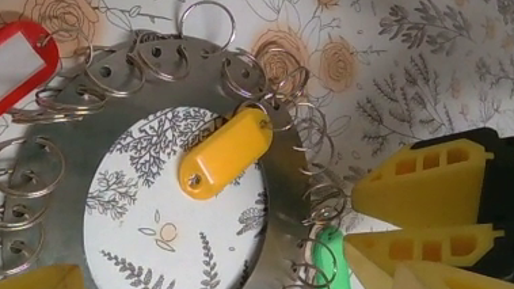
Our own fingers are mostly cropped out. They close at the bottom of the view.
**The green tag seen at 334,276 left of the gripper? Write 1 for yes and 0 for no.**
0

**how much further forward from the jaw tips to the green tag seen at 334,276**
12.8 cm

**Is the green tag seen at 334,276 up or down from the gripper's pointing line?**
down

